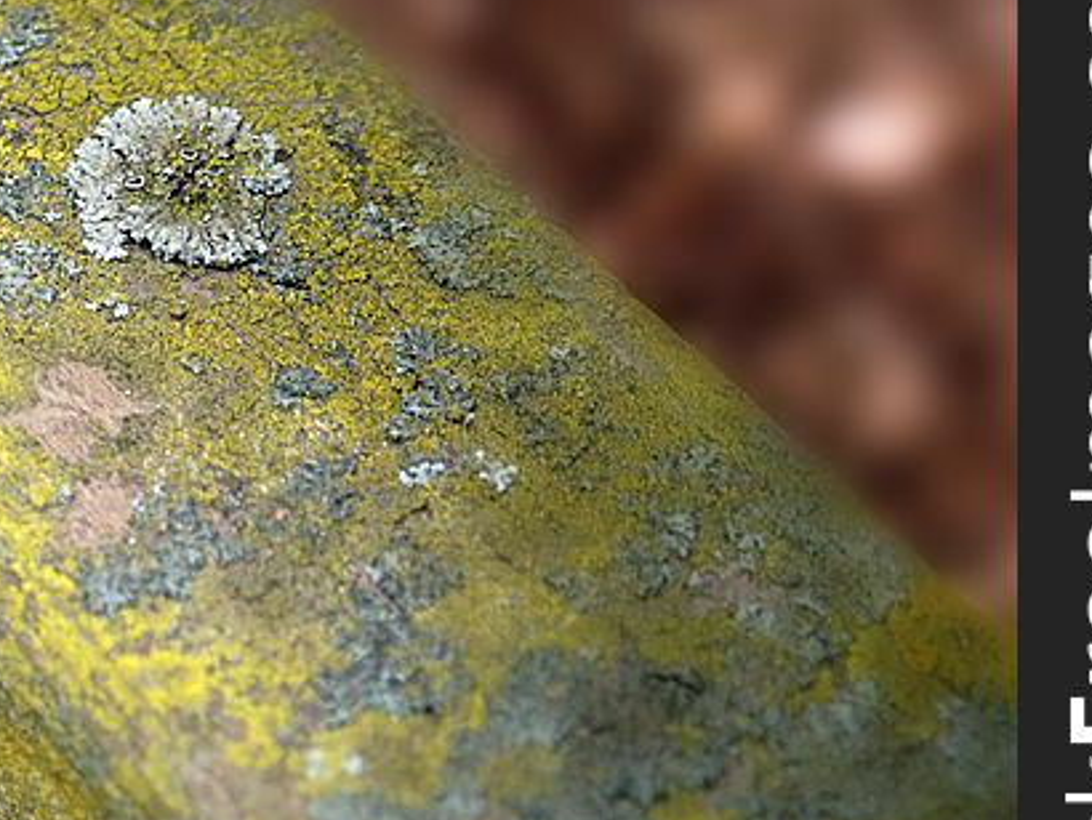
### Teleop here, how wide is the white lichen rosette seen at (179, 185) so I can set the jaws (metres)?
0.025 metres

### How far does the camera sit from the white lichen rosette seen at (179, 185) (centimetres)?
37.6 centimetres

